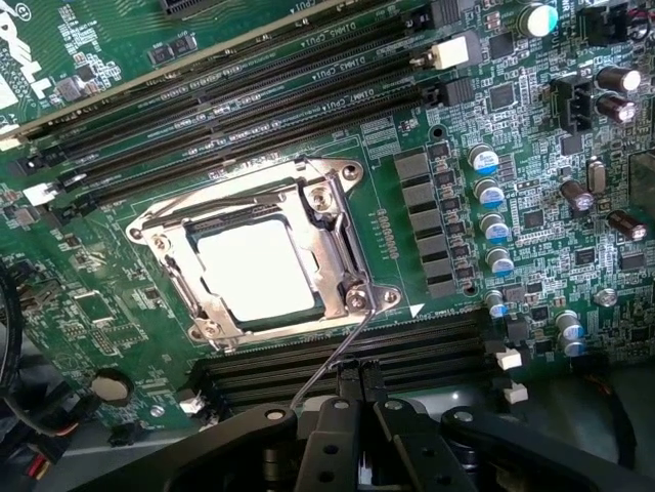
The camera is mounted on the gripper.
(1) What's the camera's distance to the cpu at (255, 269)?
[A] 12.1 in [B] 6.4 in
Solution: B
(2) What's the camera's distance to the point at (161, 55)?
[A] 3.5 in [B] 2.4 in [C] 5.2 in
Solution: C
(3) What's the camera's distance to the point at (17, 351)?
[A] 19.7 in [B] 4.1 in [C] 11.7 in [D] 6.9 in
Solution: D
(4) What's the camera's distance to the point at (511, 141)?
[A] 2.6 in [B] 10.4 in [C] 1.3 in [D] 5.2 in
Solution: D
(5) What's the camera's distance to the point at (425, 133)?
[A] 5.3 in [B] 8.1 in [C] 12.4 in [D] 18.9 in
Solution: A
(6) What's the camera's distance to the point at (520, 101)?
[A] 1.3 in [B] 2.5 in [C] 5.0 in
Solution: C
